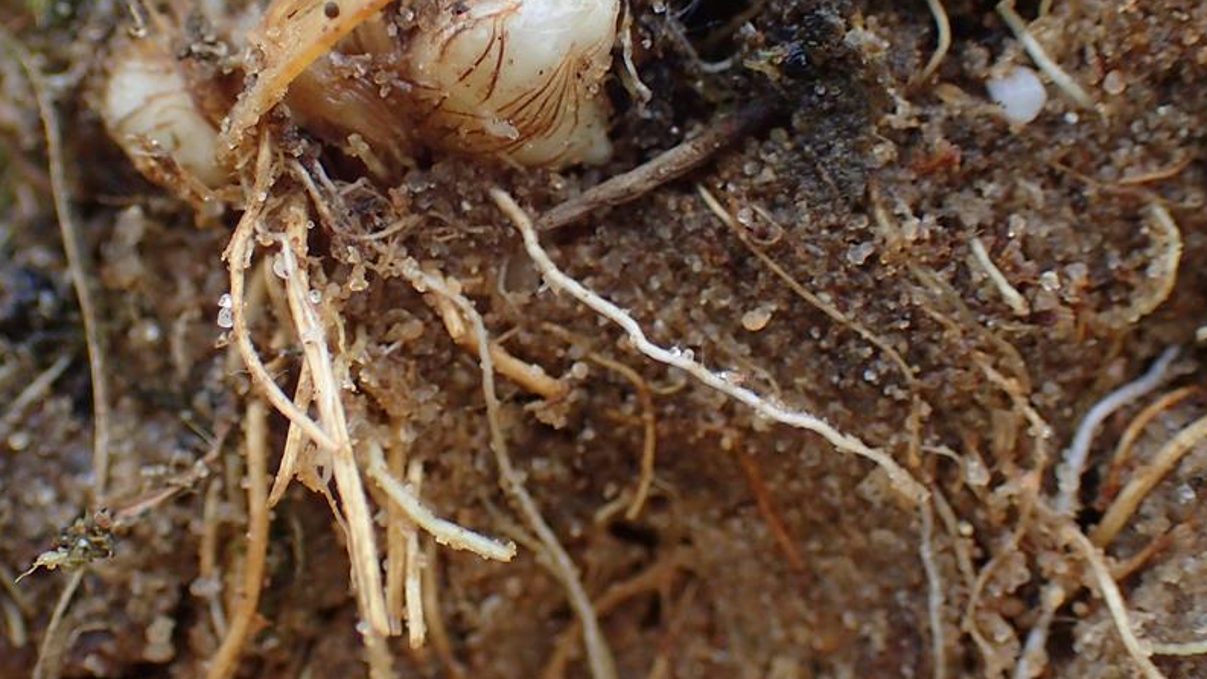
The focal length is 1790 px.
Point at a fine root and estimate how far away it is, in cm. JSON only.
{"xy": [696, 367], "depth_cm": 6.4}
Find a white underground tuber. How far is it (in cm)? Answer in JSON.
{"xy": [516, 66], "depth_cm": 6.1}
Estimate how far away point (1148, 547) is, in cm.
6.7
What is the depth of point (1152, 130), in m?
0.066
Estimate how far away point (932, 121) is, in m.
0.066
